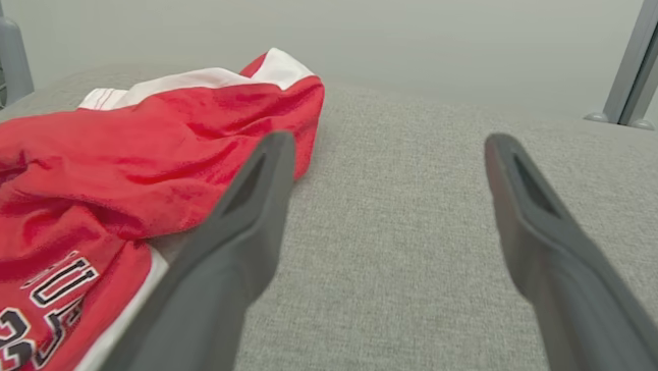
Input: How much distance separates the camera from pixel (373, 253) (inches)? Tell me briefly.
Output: The depth is 11.1 inches.
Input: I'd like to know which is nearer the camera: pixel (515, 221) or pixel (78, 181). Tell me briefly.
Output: Pixel (515, 221), it seems.
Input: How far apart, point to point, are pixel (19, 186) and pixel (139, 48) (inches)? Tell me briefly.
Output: approx 25.8 inches
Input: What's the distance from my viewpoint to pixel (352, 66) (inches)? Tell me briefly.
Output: Depth: 30.2 inches.
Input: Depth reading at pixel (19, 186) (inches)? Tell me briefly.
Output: Somewhere near 9.8 inches.
